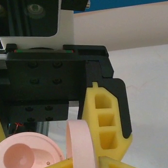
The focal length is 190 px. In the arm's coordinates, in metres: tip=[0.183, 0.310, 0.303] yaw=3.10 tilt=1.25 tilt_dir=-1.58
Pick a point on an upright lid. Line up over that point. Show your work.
Upright lid: pixel (82, 150)
Where the gripper would land: (91, 165)
Gap right in the image ≈ -0.002 m
Gap up in the image ≈ -0.008 m, after correcting for the viewing angle (in raw pixels, the point is above the landing spot)
Image right, in the arm's axes = (cos(yaw), sin(yaw)) = (cos(3.10), sin(3.10)) = (-0.999, 0.042)
Image up, in the arm's axes = (-sin(yaw), cos(yaw)) = (-0.042, -0.999)
Move = gap right × image right + gap up × image up = -0.002 × (-0.999, 0.042) + (-0.008) × (-0.042, -0.999) = (0.002, 0.008) m
Goal = tip + move = (0.183, 0.310) + (0.002, 0.008) = (0.185, 0.318) m
Distance to move = √(0.002² + 0.008²) = 0.008 m
Already lined up (within 0.02 m)? 0.008 < 0.02, so yes
